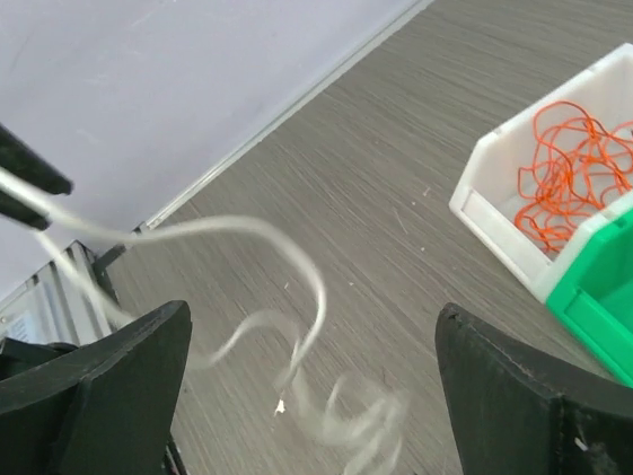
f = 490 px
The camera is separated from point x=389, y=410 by 376 mm.
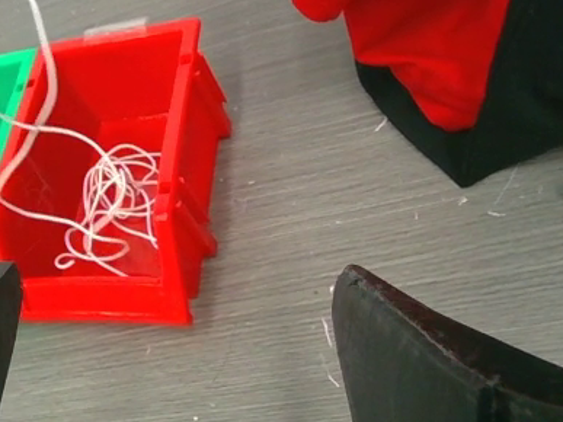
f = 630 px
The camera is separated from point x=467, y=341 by 102 mm.
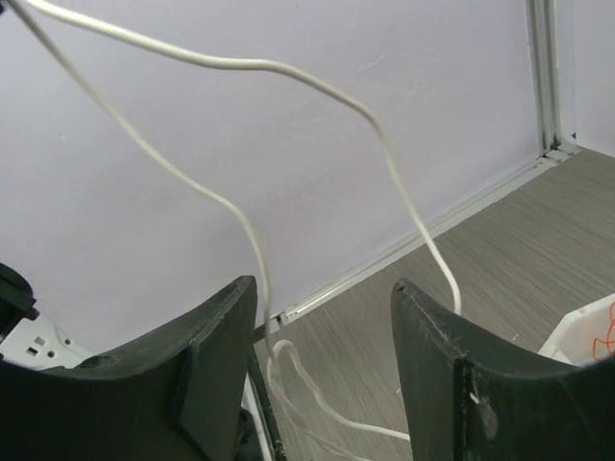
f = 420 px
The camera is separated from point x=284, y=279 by 788 mm.
